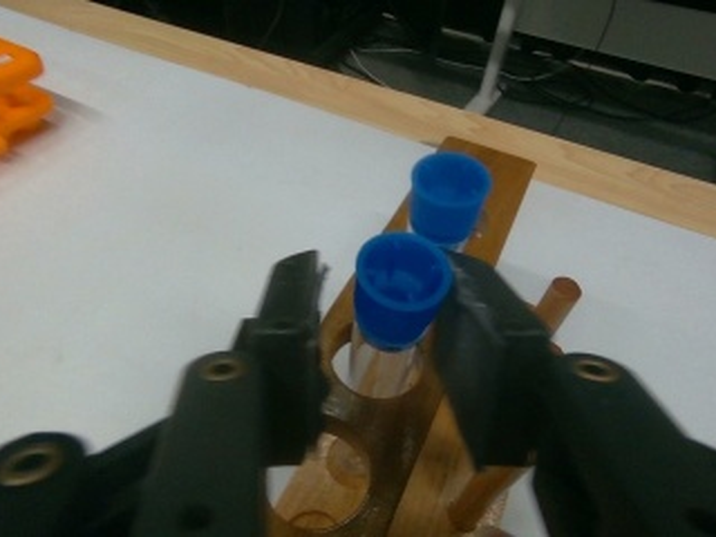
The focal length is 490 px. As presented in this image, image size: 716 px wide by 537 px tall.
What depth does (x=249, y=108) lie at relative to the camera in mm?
354

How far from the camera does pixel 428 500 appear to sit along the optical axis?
0.164m

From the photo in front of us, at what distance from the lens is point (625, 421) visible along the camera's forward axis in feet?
0.198

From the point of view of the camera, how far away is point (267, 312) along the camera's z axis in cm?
8.0

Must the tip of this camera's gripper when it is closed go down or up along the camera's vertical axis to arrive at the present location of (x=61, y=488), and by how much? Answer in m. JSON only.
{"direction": "down", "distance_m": 0.018}

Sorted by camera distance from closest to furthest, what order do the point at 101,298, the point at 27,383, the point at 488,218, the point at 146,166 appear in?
the point at 488,218, the point at 27,383, the point at 101,298, the point at 146,166

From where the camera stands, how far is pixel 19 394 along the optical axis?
0.190m

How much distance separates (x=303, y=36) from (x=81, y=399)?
154.7cm

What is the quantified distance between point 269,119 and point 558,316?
0.256 m

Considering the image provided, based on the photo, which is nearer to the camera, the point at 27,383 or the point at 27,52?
the point at 27,383

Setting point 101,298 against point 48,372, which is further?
point 101,298

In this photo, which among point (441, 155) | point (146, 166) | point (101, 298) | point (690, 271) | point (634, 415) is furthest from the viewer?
point (146, 166)

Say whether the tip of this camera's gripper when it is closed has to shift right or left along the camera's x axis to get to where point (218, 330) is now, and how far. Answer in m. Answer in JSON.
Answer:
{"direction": "left", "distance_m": 0.067}

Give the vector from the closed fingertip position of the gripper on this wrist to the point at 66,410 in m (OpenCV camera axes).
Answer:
(-0.119, 0.051, 0.075)

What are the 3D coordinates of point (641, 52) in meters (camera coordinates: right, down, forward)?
(0.795, -0.609, 1.406)

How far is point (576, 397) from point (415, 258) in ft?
0.094

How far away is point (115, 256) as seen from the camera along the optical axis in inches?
9.67

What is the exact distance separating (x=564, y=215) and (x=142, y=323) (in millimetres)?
242

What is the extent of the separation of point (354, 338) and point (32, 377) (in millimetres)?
180

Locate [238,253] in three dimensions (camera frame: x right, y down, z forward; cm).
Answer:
(-6.3, -0.8, 25.3)

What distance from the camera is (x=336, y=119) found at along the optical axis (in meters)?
0.351

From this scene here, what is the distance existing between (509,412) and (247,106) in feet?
1.088

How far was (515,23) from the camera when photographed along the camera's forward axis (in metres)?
1.492

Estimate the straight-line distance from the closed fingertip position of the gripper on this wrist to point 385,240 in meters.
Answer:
0.042

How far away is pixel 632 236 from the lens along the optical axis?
28.8 centimetres

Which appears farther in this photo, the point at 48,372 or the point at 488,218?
the point at 48,372

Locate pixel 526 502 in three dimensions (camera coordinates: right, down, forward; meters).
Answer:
(0.062, 0.086, 0.181)
